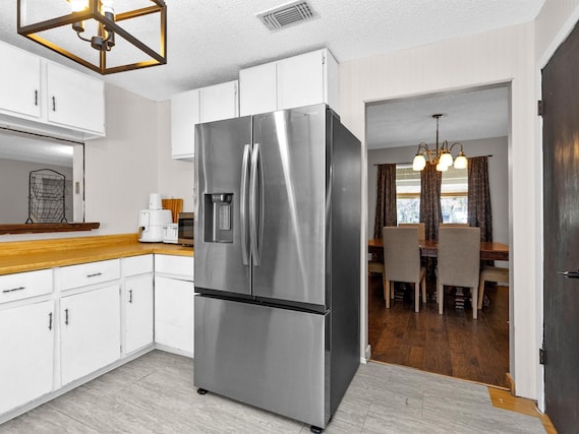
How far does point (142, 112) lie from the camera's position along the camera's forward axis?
340 centimetres

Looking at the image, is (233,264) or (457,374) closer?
(233,264)

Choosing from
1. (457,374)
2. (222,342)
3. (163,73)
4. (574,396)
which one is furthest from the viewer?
(163,73)

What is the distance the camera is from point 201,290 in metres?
2.11

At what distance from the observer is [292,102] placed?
245 cm

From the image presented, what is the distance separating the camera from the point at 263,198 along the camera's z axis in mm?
1879

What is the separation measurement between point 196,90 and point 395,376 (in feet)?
9.74

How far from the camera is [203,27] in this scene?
2149 mm

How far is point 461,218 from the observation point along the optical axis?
5.87 meters

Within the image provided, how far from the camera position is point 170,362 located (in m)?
2.57

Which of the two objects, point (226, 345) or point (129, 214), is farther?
point (129, 214)

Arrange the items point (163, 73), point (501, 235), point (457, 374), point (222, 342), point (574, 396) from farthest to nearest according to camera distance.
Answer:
point (501, 235), point (163, 73), point (457, 374), point (222, 342), point (574, 396)

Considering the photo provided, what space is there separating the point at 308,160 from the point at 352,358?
1448mm

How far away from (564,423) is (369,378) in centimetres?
108

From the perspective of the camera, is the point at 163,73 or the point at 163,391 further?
the point at 163,73

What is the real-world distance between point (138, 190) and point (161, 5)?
2335 mm

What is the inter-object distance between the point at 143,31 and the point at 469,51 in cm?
225

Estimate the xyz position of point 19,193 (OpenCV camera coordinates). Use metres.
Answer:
(-2.05, -0.18, 2.41)

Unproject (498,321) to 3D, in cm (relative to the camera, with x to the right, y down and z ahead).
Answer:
(230, 116, 355)

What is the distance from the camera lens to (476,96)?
3662 mm

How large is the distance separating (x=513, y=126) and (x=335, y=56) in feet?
4.50

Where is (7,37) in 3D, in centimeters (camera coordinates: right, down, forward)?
(-198, -126, 222)

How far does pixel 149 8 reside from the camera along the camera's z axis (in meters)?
1.39
